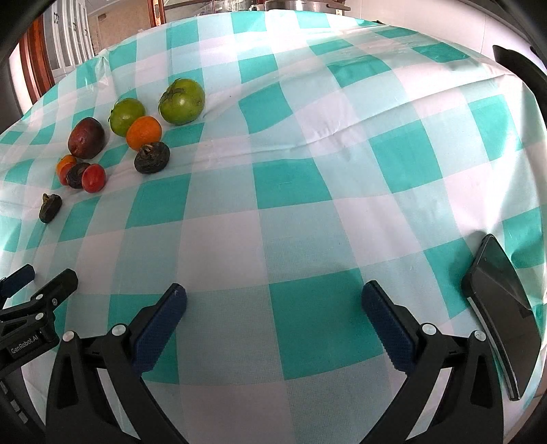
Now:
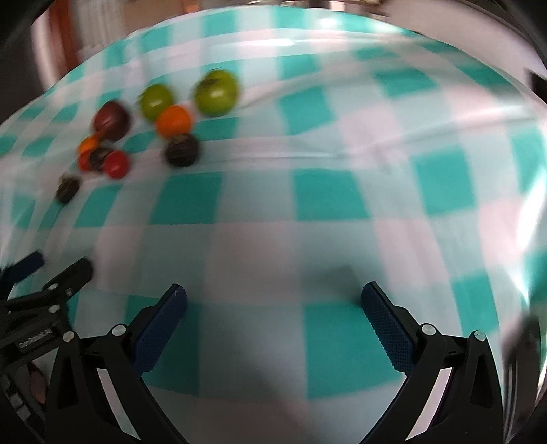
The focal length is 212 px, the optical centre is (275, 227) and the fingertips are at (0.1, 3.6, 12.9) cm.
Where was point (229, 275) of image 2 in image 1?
[200, 265]
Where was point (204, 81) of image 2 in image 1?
[170, 91]
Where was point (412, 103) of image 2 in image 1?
[366, 88]
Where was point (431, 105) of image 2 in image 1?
[385, 86]
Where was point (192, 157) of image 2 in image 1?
[162, 163]
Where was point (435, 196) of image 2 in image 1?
[397, 172]
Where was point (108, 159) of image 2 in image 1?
[85, 174]
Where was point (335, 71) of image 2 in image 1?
[293, 68]
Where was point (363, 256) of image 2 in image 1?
[328, 235]
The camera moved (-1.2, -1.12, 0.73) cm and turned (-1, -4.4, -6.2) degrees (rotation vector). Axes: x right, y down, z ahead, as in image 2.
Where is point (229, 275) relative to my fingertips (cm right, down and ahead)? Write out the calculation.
Match in image 1: (200, 265)
Lens distortion: small
Without the rotation = (200, 265) rotated by (1, 4.4, 6.2) degrees = (215, 253)
Shift in y = 253 − 275 = -22 px
Pixels from centre = 253 − 227 = 26 px
Depth = (focal length × move down − pixels from centre × move ahead) ÷ shift = (212 × (-1.12) − 26 × 0.73) ÷ (-22) = (-237.44 − 18.98) ÷ (-22) = -256.42 ÷ (-22) = 11.7 cm
Right of the camera = (x − centre x) × depth ÷ focal length = (229 − 275) × 11.7 ÷ 212 = -2.5 cm
Down from the camera = (y − centre y) × depth ÷ focal length = (275 − 227) × 11.7 ÷ 212 = 2.6 cm
Offset = (right, down, depth) − fingertips = (-2.5, 2.6, 11.7) − (0.1, 3.6, 12.9) = (-2.6, -1.0, -1.2) cm
Is that point where the fingertips would close? maybe
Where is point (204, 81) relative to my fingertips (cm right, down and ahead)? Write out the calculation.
Match in image 1: (170, 91)
Lens distortion: too large to triangulate
Estimated depth ≈ 20.3 cm
Right of the camera ≈ -8.6 cm
Down from the camera ≈ -17.8 cm
Offset = (right, down, depth) − fingertips = (-8.6, -17.8, 20.3) − (0.1, 3.6, 12.9) = (-8.7, -21.4, 7.4) cm
Is that point where the fingertips would close? no
